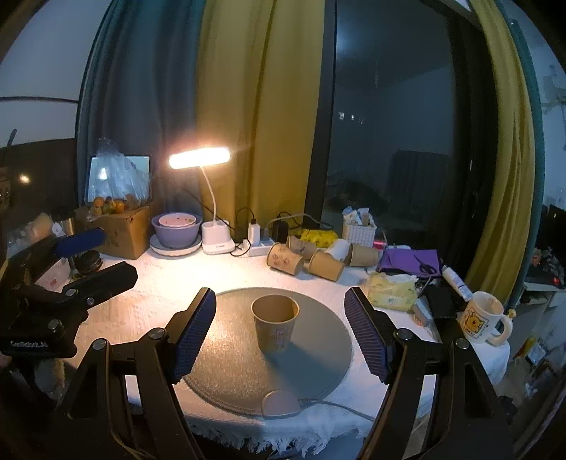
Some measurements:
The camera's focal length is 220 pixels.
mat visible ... yes
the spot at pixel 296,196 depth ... 706 millimetres
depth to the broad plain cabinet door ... not visible
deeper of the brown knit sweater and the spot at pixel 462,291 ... not in view
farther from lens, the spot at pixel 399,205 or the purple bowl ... the spot at pixel 399,205
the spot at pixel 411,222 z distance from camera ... 909 millimetres
